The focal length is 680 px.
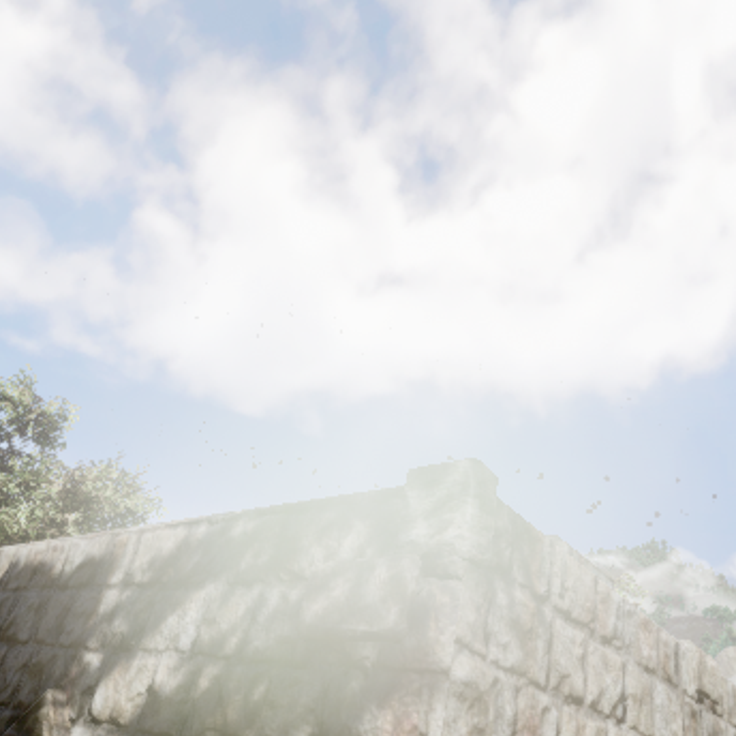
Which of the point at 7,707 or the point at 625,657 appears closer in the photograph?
the point at 625,657

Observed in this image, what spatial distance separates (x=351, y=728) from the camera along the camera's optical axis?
9.57 ft

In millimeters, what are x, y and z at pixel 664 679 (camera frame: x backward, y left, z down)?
(-4483, -2059, 2209)

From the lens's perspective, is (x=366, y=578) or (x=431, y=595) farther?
(x=366, y=578)

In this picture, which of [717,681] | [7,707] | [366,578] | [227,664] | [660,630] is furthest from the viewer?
[717,681]

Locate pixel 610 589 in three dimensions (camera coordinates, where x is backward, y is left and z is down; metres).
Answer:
(-4.16, -1.55, 1.46)

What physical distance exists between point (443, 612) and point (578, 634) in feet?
4.05

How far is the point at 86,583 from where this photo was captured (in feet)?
16.9

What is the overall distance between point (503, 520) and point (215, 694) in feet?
5.81

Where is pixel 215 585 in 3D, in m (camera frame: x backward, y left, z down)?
(-4.11, 0.89, 1.35)

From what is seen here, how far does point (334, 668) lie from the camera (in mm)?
3162

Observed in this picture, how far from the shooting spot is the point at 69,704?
4422mm

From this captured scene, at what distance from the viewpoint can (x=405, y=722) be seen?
2.76 meters

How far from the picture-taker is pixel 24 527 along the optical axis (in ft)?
32.2

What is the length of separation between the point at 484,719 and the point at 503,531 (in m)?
0.87

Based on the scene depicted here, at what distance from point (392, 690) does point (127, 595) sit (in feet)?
8.15

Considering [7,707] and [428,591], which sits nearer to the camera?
[428,591]

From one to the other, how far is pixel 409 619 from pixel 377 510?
0.66 meters

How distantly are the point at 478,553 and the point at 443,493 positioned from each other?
346mm

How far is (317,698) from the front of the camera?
3132 mm

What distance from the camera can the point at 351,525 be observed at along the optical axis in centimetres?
362

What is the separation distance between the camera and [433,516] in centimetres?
325

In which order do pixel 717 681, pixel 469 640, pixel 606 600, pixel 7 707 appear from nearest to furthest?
pixel 469 640 < pixel 606 600 < pixel 7 707 < pixel 717 681
